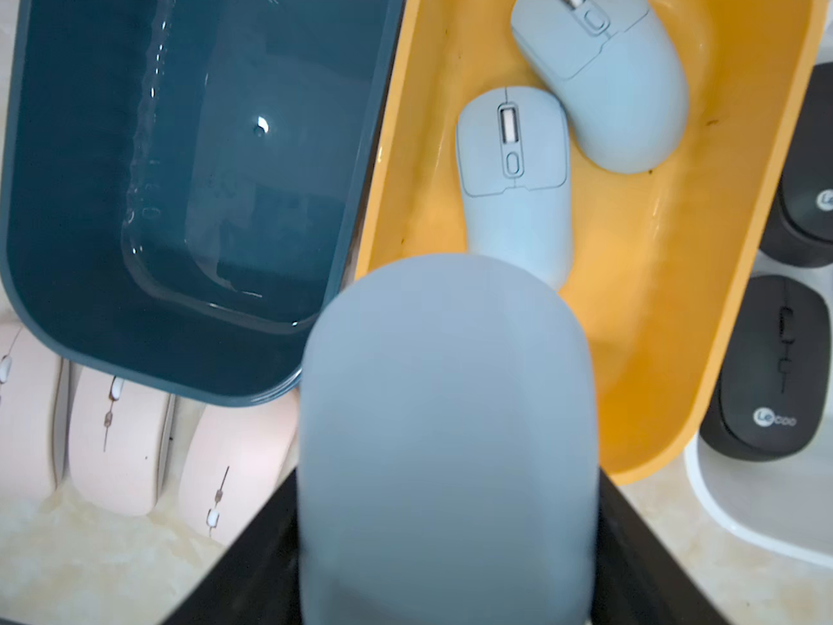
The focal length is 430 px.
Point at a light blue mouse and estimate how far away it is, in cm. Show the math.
Location: (511, 134)
Edges: (462, 190), (569, 186)
Span in the image = √((569 − 462)² + (190 − 186)²) = 107 px
True span ≈ 5.2 cm
Distance from the camera = focal length × true span / span in the image = 430 × 5.2 / 107 = 20.9 cm
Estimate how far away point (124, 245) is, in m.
0.247
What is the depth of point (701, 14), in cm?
22.4
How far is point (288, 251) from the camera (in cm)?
25.7
